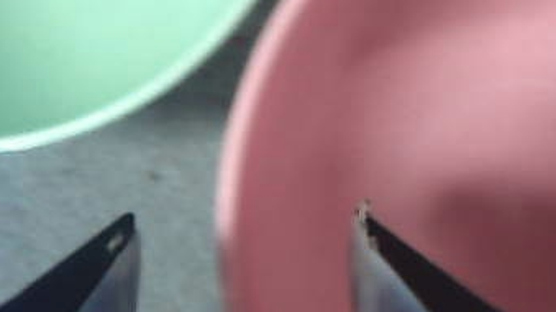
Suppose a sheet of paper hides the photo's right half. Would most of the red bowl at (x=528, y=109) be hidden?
Yes
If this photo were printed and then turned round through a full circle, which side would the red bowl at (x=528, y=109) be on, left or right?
Right
